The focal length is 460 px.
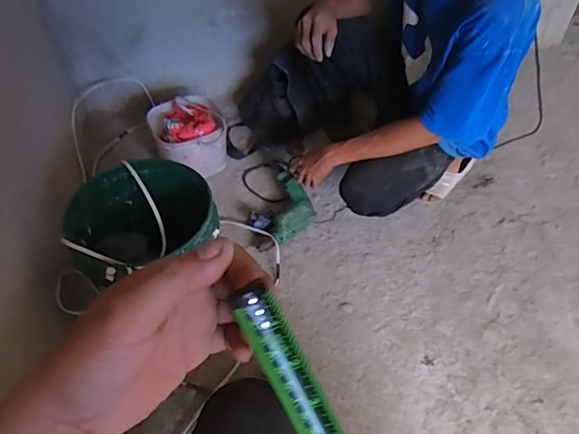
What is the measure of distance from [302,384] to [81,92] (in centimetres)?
146.4

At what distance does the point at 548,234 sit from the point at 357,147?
614 millimetres

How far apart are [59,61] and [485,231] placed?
1.358 m

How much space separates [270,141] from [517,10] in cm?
82.3

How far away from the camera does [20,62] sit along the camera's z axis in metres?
1.309

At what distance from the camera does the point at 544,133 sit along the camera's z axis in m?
1.591

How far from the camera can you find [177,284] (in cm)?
21.8

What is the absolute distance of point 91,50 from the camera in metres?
1.450

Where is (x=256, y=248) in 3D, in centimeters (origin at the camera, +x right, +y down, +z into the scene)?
(-8.7, 8.4, 120.1)

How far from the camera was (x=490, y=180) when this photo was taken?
1438mm

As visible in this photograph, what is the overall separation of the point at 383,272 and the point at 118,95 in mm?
1054

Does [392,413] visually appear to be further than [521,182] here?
No

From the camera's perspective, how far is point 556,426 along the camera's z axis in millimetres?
941

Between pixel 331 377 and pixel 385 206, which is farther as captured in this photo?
pixel 385 206

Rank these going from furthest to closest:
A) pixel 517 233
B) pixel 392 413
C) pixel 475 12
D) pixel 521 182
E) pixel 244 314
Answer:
pixel 521 182 → pixel 517 233 → pixel 392 413 → pixel 475 12 → pixel 244 314

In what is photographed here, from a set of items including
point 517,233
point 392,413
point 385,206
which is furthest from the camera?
point 517,233

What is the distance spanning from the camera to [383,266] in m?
1.191

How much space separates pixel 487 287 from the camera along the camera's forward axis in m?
1.158

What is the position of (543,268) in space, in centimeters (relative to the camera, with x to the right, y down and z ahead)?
(64.8, 13.3, 118.5)

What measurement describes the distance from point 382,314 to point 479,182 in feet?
1.971

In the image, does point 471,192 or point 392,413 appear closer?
point 392,413

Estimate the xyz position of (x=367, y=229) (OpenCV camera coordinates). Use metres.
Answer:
(0.220, 0.035, 1.295)

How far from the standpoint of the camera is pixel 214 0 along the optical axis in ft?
5.044
